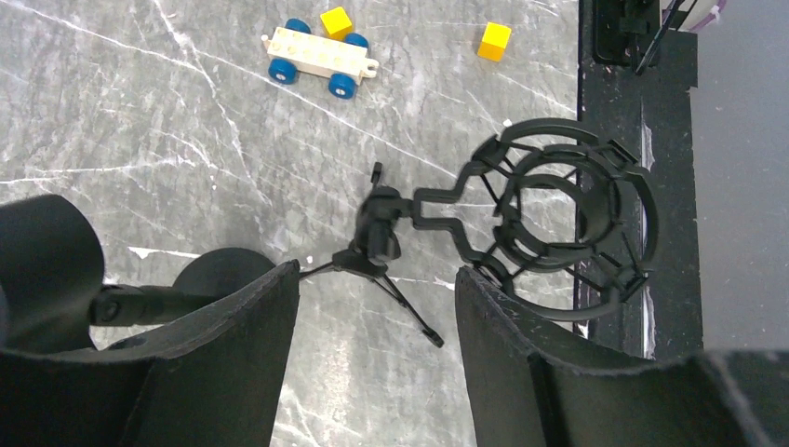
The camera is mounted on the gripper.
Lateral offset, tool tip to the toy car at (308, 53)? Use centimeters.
Left 8.2 centimeters.
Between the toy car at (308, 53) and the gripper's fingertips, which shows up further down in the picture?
The gripper's fingertips.
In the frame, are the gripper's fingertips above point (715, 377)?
Yes.
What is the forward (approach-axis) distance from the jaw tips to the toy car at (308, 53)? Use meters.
0.303 meters.
